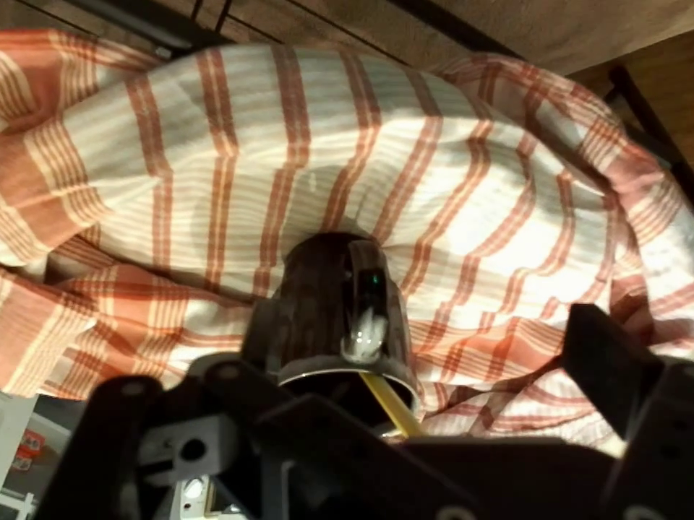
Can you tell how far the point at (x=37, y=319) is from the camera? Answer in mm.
The range from the camera to the point at (x=37, y=319) is 266 mm.
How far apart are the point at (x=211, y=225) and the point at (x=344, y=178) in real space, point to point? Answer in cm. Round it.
Going straight from the point at (x=211, y=225) to the point at (x=344, y=178) covers 8 cm.
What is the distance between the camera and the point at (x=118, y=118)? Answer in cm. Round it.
In this image, the depth of the point at (x=118, y=118) is roughly 20 cm.
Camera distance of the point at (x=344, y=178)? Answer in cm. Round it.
The range from the camera to the point at (x=344, y=178) is 25 cm.
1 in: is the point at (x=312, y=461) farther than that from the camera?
yes
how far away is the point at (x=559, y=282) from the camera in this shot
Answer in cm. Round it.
The point at (x=559, y=282) is at a depth of 27 cm.
